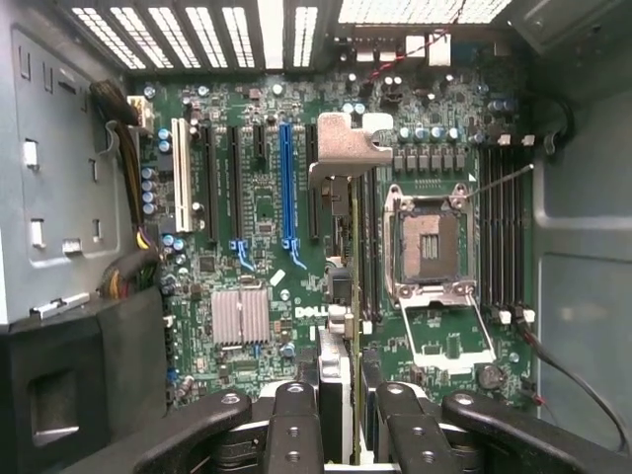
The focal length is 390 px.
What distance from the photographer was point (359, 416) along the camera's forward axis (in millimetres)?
125

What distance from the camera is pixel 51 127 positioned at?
0.21 metres

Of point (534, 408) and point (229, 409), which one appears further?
point (534, 408)

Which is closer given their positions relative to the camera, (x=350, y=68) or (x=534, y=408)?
(x=350, y=68)

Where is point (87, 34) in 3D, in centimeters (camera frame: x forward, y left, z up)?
(23.4, 13.8, 12.7)

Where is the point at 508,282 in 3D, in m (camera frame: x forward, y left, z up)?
(0.327, -0.163, -0.035)

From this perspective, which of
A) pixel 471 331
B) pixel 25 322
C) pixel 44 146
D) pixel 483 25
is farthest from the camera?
pixel 471 331

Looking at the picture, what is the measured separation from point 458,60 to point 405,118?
6.5cm

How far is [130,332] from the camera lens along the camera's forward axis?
23.2 centimetres

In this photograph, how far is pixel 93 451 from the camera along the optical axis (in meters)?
0.20

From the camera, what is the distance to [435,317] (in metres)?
0.33

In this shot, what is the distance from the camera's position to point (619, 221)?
0.820 feet

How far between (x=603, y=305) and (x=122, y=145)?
35.7 centimetres

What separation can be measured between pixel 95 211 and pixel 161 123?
0.10 meters

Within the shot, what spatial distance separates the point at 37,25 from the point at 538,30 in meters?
0.30

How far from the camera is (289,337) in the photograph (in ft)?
1.05

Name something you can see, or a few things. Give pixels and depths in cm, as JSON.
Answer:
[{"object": "processor socket", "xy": [427, 241], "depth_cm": 32.5}, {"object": "gpu", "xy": [334, 370], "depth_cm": 12.8}]

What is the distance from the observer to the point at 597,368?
26.8 cm
